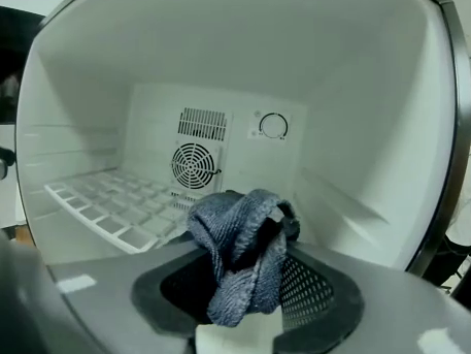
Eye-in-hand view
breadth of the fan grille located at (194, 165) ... 8.2 cm
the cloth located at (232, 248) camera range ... 7.2 cm
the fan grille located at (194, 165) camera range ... 25.7 cm
